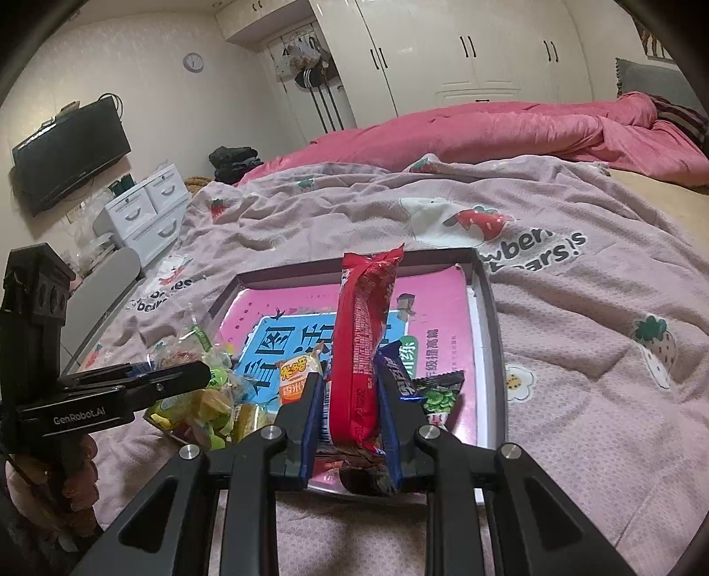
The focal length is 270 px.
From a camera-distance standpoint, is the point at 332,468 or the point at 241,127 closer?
the point at 332,468

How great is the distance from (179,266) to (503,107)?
4.737 ft

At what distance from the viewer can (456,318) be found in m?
0.222

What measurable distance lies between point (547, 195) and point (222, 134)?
2533 mm

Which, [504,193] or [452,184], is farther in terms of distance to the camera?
[452,184]

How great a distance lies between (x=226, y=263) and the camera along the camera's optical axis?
16.81 inches

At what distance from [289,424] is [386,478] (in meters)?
0.071

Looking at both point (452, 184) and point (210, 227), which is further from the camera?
point (210, 227)

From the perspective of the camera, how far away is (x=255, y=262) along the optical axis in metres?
0.408

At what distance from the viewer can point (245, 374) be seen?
0.248 m

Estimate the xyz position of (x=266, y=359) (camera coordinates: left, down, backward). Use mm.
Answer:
(84, 48, -255)

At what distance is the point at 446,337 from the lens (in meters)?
0.212

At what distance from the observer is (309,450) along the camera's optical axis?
0.075 m

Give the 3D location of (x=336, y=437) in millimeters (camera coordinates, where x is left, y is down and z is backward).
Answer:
(6, 48, -95)

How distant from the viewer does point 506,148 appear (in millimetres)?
482

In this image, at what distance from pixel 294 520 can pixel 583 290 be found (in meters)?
0.286

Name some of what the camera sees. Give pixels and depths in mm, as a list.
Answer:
- upright red snack packet (361, 337): 110 mm

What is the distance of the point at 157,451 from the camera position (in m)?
0.195
